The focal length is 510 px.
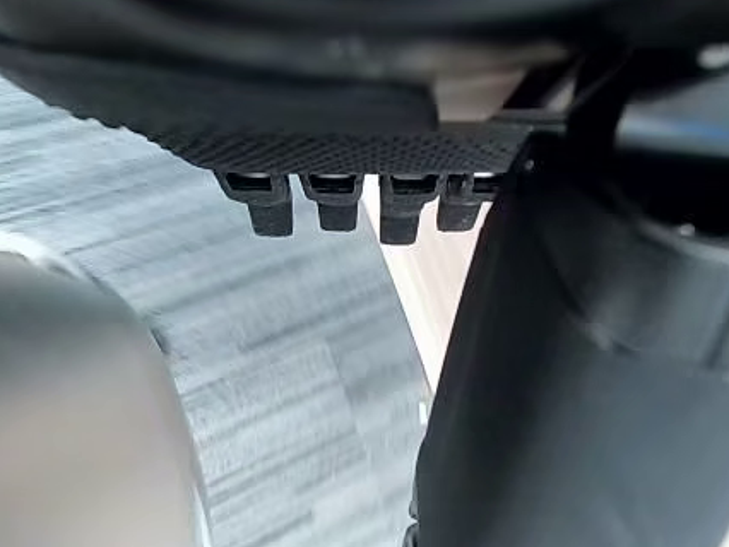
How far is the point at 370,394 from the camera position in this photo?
647 millimetres

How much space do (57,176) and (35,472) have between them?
1.683ft

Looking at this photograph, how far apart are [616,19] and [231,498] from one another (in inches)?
24.26

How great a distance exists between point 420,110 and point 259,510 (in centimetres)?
61.1

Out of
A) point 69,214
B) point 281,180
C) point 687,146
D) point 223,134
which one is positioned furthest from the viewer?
point 69,214

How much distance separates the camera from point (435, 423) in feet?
0.220

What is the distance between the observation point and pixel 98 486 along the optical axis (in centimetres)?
13.3

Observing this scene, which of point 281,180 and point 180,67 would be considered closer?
point 180,67

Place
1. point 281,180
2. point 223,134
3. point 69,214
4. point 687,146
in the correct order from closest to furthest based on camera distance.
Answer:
point 687,146
point 223,134
point 281,180
point 69,214

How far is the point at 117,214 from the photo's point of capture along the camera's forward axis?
0.563m

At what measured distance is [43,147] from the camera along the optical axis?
54.7cm

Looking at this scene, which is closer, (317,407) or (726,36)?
(726,36)

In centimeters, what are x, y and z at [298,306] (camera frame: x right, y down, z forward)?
(-8.1, 4.1, 62.6)

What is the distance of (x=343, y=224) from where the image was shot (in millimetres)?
161

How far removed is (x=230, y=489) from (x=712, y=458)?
59.9 centimetres

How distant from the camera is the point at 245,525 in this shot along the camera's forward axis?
56.7 cm

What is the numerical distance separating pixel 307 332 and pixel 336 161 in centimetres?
56.0

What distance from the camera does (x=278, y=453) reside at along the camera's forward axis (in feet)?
1.940

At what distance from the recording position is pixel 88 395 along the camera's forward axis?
14.8cm

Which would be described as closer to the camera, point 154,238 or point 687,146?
point 687,146

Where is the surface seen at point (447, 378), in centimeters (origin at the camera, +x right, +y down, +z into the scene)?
(1.1, 1.3, 6.4)

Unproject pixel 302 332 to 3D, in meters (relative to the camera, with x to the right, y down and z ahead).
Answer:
(-0.077, 0.073, 0.623)
